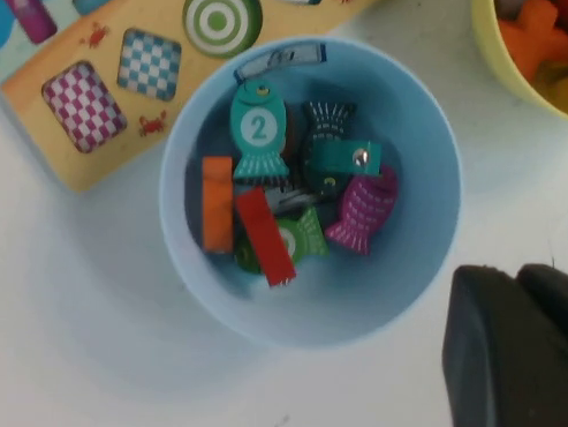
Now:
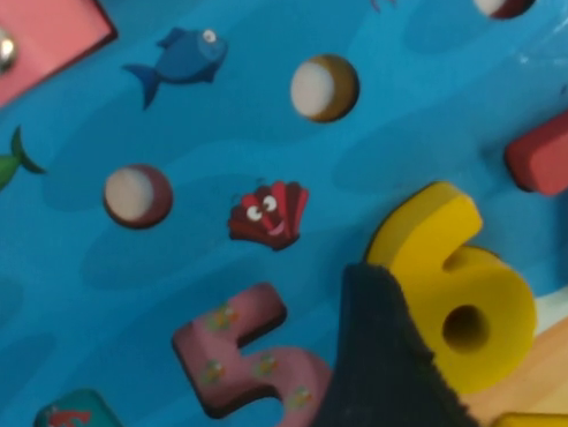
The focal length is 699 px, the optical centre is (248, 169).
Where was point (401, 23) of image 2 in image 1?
out of view
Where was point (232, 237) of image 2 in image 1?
out of view
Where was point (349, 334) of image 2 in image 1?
on the gripper
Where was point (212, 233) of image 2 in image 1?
out of view
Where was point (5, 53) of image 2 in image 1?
out of view
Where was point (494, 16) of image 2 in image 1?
out of view
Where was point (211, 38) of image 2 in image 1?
out of view
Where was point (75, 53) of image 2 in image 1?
out of view
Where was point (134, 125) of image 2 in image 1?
out of view
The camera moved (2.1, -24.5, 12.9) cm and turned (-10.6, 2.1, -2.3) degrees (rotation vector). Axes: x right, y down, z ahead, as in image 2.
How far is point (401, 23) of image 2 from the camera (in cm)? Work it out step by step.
Match in image 1: out of view, so can't triangulate
Estimated depth ≈ 12.2 cm
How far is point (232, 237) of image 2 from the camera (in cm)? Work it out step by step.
Match in image 1: out of view, so can't triangulate
Estimated depth ≈ 12.8 cm
